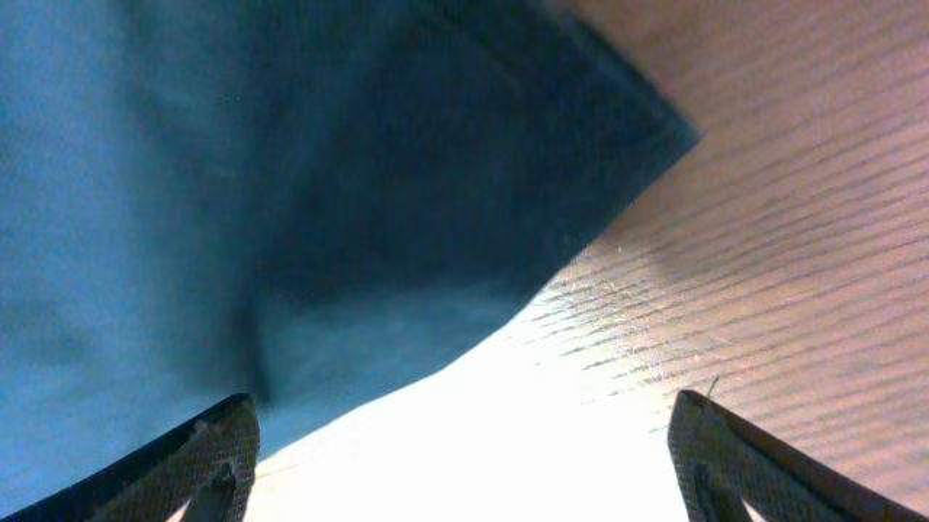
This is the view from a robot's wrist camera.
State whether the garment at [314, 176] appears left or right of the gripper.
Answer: left
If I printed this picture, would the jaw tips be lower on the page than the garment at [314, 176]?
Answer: yes
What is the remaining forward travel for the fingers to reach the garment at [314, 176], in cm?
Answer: 5
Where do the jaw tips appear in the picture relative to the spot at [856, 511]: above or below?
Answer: above
